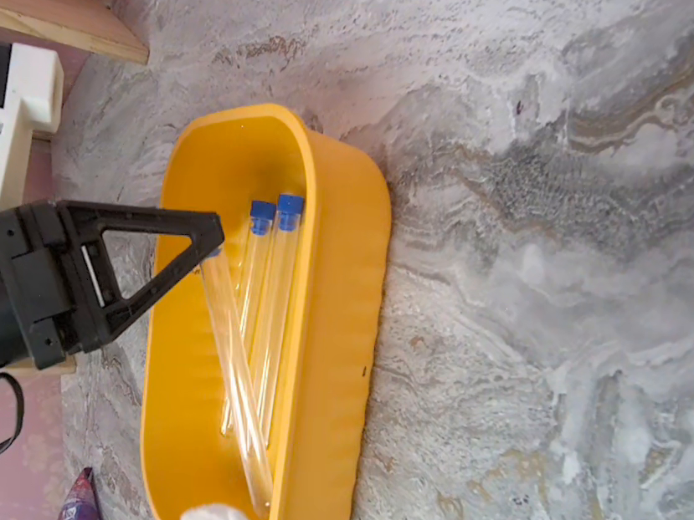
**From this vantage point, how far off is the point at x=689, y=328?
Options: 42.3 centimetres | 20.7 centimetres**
20.7 centimetres

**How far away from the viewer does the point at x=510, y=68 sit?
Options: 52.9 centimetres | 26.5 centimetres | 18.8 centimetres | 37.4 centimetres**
26.5 centimetres

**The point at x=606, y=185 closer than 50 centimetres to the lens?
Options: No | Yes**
Yes

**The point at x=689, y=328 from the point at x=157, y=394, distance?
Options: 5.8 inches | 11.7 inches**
11.7 inches

